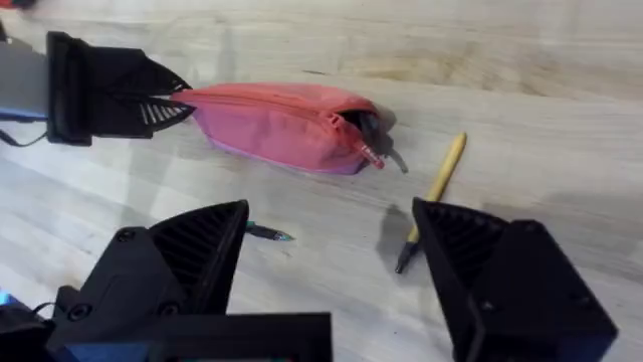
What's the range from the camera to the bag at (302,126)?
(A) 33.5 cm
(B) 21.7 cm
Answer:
A
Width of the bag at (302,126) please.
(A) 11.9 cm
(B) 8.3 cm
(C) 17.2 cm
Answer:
B
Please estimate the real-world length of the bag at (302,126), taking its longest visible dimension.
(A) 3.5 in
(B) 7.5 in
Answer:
B
